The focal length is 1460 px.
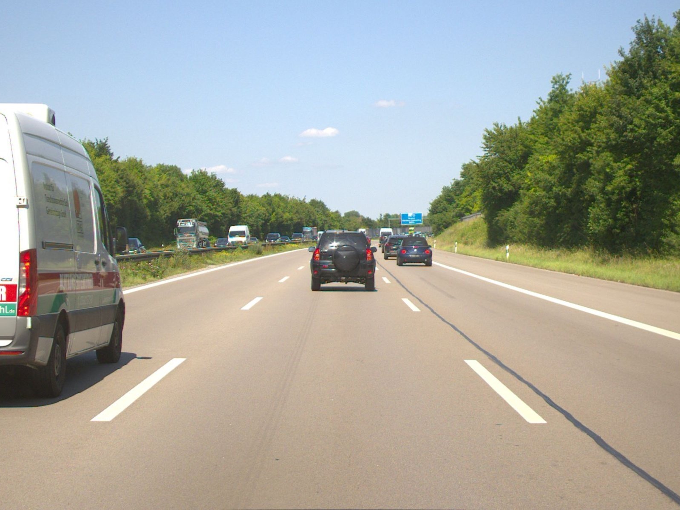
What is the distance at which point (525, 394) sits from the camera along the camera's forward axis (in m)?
14.2

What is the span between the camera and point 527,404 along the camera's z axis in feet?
43.4

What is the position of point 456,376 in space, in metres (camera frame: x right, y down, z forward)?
(1.27, 1.31, 15.90)

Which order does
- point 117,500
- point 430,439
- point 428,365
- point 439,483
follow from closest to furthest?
point 117,500
point 439,483
point 430,439
point 428,365

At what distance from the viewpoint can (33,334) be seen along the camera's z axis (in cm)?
1221

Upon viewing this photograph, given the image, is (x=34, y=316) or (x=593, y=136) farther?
(x=593, y=136)

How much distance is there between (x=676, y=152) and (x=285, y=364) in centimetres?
4615

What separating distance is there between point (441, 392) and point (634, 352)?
568 cm

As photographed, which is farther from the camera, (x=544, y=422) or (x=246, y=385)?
(x=246, y=385)

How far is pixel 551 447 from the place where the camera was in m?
10.5

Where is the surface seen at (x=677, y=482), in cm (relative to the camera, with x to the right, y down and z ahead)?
(212, 142, 919)

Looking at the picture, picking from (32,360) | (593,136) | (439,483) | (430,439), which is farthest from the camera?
(593,136)

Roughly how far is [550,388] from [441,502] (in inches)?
261

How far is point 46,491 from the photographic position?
8591 millimetres

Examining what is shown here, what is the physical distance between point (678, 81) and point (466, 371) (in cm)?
4538

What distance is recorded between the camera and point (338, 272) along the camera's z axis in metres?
38.2

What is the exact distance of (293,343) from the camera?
20278 mm

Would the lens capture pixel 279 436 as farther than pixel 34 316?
No

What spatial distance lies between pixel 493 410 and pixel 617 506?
4.59m

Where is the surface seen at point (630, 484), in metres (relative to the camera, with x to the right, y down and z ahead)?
(1.83, 1.43, 9.15)

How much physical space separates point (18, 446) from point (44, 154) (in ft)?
10.8

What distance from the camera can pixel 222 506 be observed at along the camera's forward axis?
819 cm

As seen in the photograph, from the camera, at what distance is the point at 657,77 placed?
62.5m
